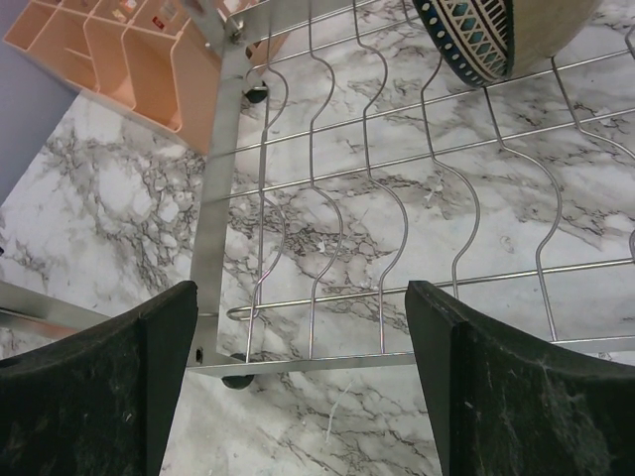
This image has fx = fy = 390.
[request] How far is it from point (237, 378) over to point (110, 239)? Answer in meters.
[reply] Approximately 0.229 m.
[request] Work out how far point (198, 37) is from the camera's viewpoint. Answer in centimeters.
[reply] Approximately 32.5 cm.
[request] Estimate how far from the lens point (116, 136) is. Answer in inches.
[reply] Approximately 18.2 in.
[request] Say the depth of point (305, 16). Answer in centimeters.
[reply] Approximately 31.0 cm.
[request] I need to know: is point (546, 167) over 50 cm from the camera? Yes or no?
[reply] No.
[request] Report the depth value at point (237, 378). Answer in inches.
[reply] Approximately 10.6 in.
